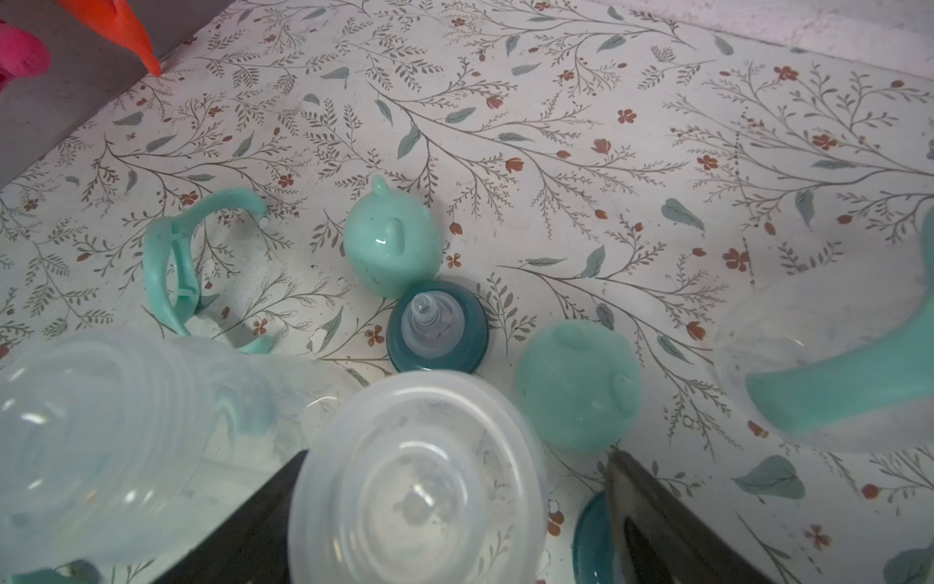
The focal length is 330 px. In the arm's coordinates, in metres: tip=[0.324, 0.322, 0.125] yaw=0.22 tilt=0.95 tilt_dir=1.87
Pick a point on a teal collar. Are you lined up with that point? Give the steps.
Teal collar: pixel (437, 327)
Where the gripper would land if it went straight down: (486, 471)
Gap right in the image ≈ -0.026 m
Gap up in the image ≈ 0.071 m
Image right, in the arm's axes = (cos(yaw), sin(yaw)) = (cos(0.22), sin(0.22)) = (0.976, 0.218)
Image up, in the arm's axes = (-sin(yaw), cos(yaw)) = (-0.218, 0.976)
Move = gap right × image right + gap up × image up = -0.026 × (0.976, 0.218) + 0.071 × (-0.218, 0.976) = (-0.041, 0.064) m
Target = tip + move = (0.324, 0.322) + (-0.041, 0.064) = (0.283, 0.386) m
Length of the move = √((-0.041)² + 0.064²) = 0.076 m
Lined up (within 0.02 m)? 0.076 ≥ 0.02, so no
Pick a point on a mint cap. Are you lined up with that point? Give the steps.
Mint cap: pixel (391, 239)
Where the gripper would land if it went straight down: (486, 471)
Gap right in the image ≈ -0.052 m
Gap up in the image ≈ 0.118 m
Image right, in the arm's axes = (cos(yaw), sin(yaw)) = (cos(0.22), sin(0.22)) = (0.976, 0.218)
Image up, in the arm's axes = (-sin(yaw), cos(yaw)) = (-0.218, 0.976)
Move = gap right × image right + gap up × image up = -0.052 × (0.976, 0.218) + 0.118 × (-0.218, 0.976) = (-0.076, 0.104) m
Target = tip + move = (0.324, 0.322) + (-0.076, 0.104) = (0.248, 0.426) m
Length of the move = √((-0.076)² + 0.104²) = 0.129 m
Lined up (within 0.02 m)? 0.129 ≥ 0.02, so no
